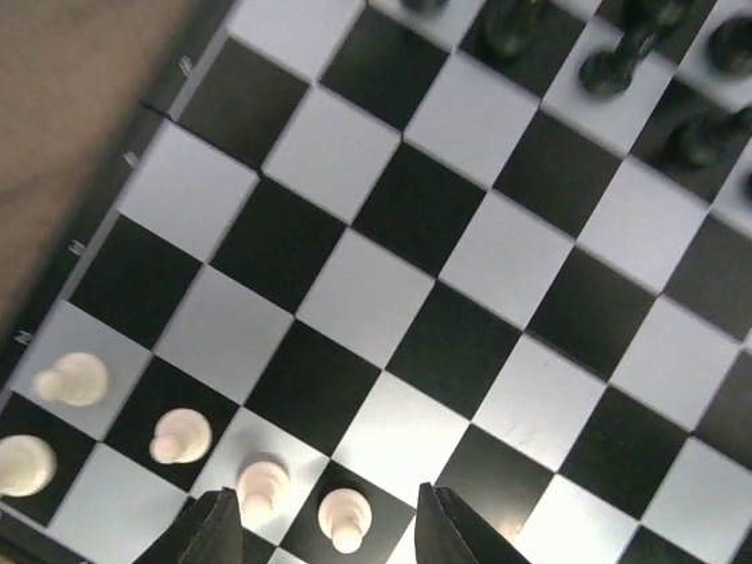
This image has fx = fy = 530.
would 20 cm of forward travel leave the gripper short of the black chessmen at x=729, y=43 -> No.
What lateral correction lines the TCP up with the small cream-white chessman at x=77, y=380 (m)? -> 0.072 m left.
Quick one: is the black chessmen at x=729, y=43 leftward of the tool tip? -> No.
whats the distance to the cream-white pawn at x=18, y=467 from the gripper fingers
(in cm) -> Approximately 10.4 cm.
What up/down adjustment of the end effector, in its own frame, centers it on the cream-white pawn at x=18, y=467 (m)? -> 0.027 m down.
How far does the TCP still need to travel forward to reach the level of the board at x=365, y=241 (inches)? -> Approximately 3.4 in.
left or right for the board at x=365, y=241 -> Right.
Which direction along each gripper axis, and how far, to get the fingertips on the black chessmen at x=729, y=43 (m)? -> 0.120 m right / 0.083 m up / 0.106 m forward.
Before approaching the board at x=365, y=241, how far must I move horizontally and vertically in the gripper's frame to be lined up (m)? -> 0.011 m right / 0.027 m up.
